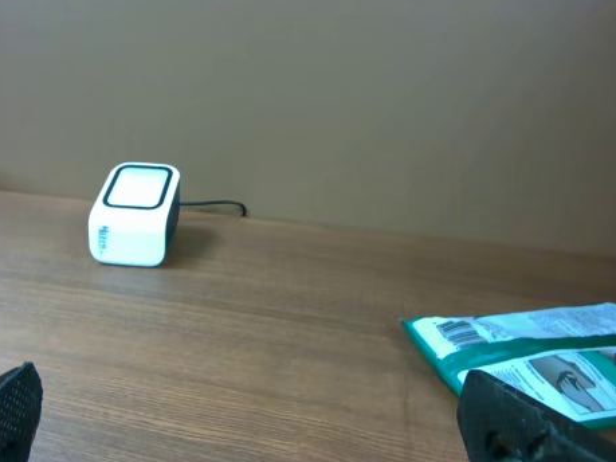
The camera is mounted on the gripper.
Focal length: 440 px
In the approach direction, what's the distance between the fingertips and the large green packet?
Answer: ~8.5 inches
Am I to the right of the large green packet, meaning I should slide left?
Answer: no
